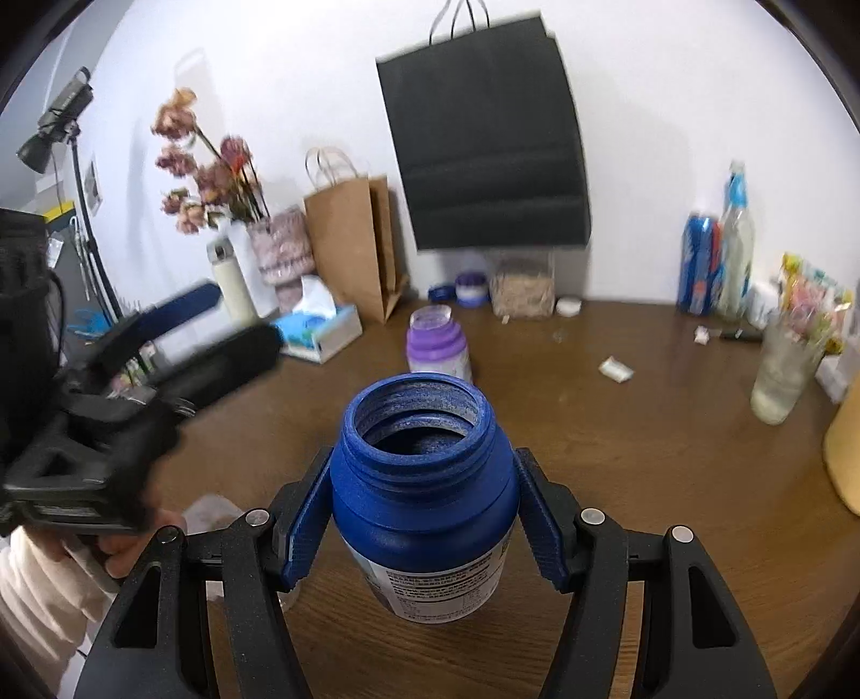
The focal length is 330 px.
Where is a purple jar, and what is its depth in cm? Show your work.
Position in the image: (439, 344)
Opposite edges: (406, 351), (466, 342)
Size in pixels = sqrt((466 - 406)^2 + (351 - 342)^2) = 61 px
Real size: about 6.2 cm
Depth = focal length * real size / size in pixels = 330 * 6.2 / 61 = 33.5 cm
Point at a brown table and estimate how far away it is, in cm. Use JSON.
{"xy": [645, 484], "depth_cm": 22.3}
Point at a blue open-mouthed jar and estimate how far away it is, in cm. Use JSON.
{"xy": [425, 479], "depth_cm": 7.7}
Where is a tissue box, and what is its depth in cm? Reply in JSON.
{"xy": [323, 328], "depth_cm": 49.5}
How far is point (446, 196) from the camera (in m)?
0.42
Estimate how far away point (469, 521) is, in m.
0.08
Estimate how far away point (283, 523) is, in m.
0.07
